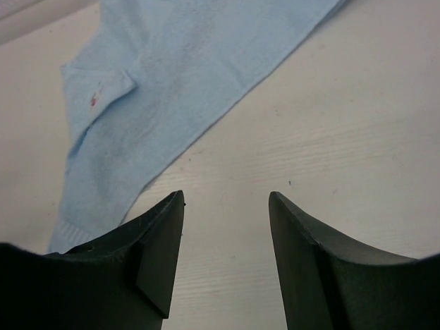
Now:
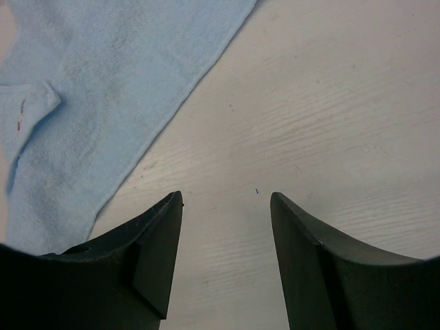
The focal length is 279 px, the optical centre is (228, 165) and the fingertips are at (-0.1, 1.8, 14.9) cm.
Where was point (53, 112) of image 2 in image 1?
[127, 94]
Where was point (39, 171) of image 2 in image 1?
[103, 142]
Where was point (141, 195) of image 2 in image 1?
[186, 176]
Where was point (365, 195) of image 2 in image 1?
[380, 195]
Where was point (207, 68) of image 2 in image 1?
[261, 78]
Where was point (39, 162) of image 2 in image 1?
[104, 134]
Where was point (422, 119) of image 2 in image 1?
[432, 140]
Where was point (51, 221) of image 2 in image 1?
[103, 186]
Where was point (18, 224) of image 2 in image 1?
[76, 184]
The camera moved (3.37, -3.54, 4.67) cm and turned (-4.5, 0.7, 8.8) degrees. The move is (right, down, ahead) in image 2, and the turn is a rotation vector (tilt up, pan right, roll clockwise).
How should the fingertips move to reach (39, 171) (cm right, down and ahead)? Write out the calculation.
Match in image 1: (103, 142)
Lens distortion: small
With the camera's turn undone = (103, 142) rotated by (4.5, -0.7, -8.8) degrees = (94, 140)
Parallax in x = 94 - 39 = 55 px
Pixels from centre = 94 - 228 = -134 px
Depth = (focal length * move right - pixels from centre * move ahead) / parallax = (279 * 3.37 - (-134) * 4.67) / 55 = (940.23 - (-625.78)) / 55 = 1566.01 / 55 = 28.5 cm
Right of the camera ~ -19.6 cm
Down from the camera ~ 0.6 cm
Offset = (right, down, depth) - fingertips = (-19.6, 0.6, 28.5) - (-0.1, 1.8, 14.9) = (-19.5, -1.2, 13.6) cm
Would the fingertips close on that exact spot? no
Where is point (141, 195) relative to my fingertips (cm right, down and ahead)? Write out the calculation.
Match in image 1: (186, 176)
Lens distortion: small
With the camera's turn undone = (186, 176) rotated by (4.5, -0.7, -8.8) degrees = (183, 161)
Parallax in x = 183 - 141 = 42 px
Pixels from centre = 183 - 228 = -45 px
Depth = (focal length * move right - pixels from centre * move ahead) / parallax = (279 * 3.37 - (-45) * 4.67) / 42 = (940.23 - (-210.15)) / 42 = 1150.38 / 42 = 27.4 cm
Right of the camera = (x - centre x) * depth / focal length = (141 - 228) * 27.4 / 279 = -8.5 cm
Down from the camera = (y - centre y) * depth / focal length = (195 - 165) * 27.4 / 279 = 2.9 cm
Offset = (right, down, depth) - fingertips = (-8.5, 2.9, 27.4) - (-0.1, 1.8, 14.9) = (-8.4, 1.1, 12.5) cm
Would the fingertips close on that exact spot? no
